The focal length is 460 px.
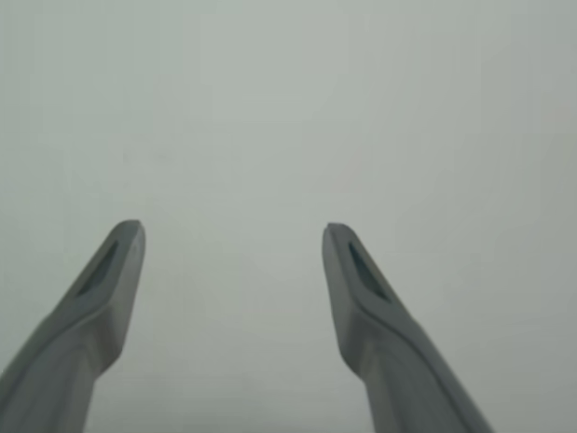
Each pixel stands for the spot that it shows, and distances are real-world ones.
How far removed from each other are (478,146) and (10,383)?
499 mm

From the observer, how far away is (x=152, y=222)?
51.4 centimetres

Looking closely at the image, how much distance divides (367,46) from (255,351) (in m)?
0.38

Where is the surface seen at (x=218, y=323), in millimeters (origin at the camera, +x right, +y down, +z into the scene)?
(-89, 131, 556)

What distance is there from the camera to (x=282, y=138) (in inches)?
19.26

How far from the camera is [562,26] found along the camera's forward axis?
1.500 ft

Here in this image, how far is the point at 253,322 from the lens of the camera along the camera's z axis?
0.56 m

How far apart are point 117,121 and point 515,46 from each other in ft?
1.36

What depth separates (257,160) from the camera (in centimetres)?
49.6

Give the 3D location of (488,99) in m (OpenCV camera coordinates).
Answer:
(0.200, -0.118, 0.478)

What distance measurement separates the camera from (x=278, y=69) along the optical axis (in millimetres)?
467

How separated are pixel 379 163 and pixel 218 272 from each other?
0.725 ft

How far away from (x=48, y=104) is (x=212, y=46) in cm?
19.3

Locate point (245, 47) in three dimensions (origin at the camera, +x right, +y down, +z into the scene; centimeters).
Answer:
(-4.6, -17.4, 46.0)

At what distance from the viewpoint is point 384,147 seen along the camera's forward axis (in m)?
0.49

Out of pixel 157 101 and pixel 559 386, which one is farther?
pixel 559 386

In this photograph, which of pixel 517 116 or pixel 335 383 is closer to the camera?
pixel 517 116

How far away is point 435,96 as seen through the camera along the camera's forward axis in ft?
1.57

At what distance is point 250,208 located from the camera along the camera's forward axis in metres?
0.51

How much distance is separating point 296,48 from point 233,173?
146 millimetres

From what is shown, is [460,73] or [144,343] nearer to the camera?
[460,73]
